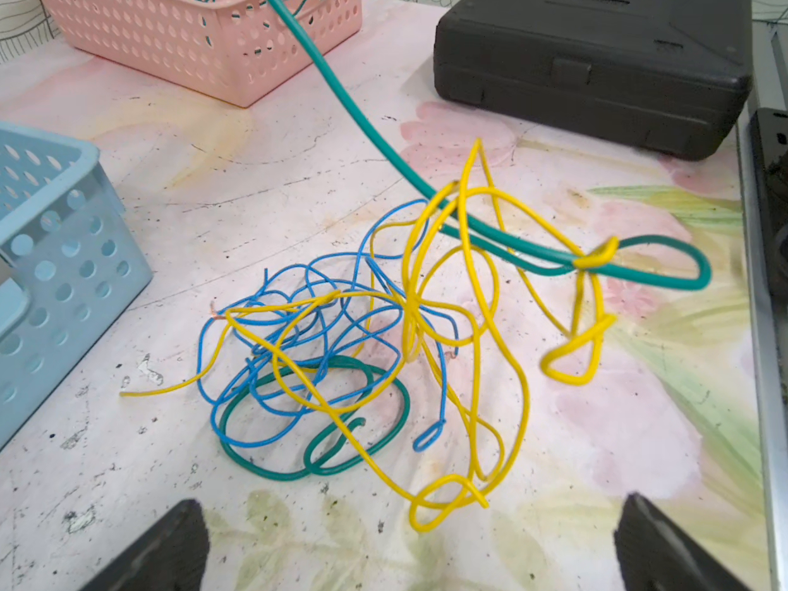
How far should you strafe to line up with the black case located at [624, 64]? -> Right: 150 mm.
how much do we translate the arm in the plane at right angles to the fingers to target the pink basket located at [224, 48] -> Left: 149 mm, up: 90 mm.
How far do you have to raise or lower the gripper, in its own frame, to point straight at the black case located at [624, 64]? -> Up: 81 mm.
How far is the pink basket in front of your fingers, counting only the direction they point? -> ~320 mm.
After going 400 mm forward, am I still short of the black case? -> Nope.
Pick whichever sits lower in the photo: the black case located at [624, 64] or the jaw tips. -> The jaw tips.
